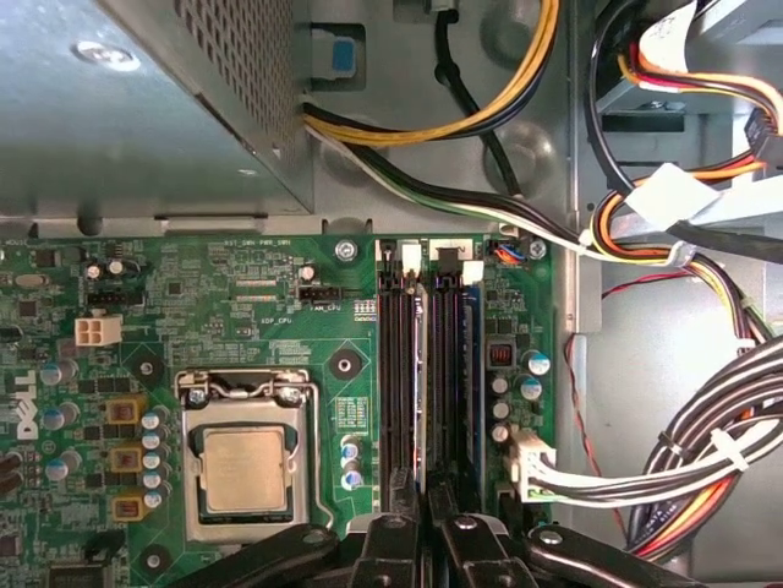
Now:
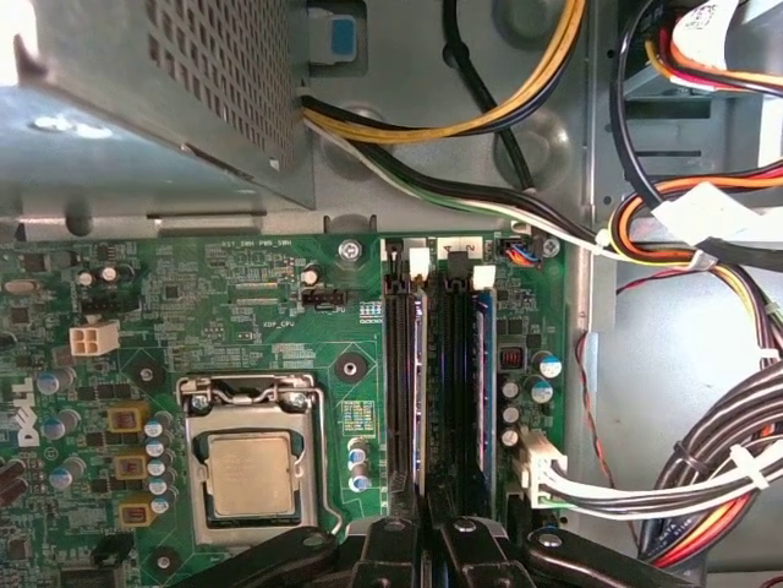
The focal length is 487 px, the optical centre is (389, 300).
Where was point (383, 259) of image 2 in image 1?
[378, 259]
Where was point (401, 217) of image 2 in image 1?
[396, 221]
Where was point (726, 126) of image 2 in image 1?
[700, 140]
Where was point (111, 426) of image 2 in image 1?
[110, 419]
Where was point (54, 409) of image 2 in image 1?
[54, 402]
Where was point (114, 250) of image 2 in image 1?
[121, 247]
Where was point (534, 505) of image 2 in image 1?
[523, 499]
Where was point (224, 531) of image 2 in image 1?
[216, 527]
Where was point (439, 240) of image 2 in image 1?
[431, 242]
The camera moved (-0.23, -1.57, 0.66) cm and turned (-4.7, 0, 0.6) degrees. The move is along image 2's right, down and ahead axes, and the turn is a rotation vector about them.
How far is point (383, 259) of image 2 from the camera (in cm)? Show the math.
Match in image 1: (378, 259)
Lens distortion: small
Without the rotation = (378, 259) rotated by (4.7, 0, -0.6) degrees = (377, 219)
Shift in y = 219 - 259 = -40 px
Pixels from centre = 219 - 300 = -81 px
Depth = (focal length * move down - pixels from centre * move ahead) / shift = (487 * (-1.57) - (-81) * 0.66) / (-40) = (-764.59 - (-53.46)) / (-40) = -711.13 / (-40) = 17.8 cm
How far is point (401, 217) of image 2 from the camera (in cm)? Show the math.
Match in image 1: (396, 221)
Lens distortion: small
Without the rotation = (396, 221) rotated by (4.7, 0, -0.6) degrees = (395, 179)
Shift in y = 179 - 217 = -38 px
Pixels from centre = 179 - 300 = -121 px
Depth = (focal length * move down - pixels from centre * move ahead) / shift = (487 * (-1.57) - (-121) * 0.66) / (-38) = (-764.59 - (-79.86)) / (-38) = -684.73 / (-38) = 18.0 cm
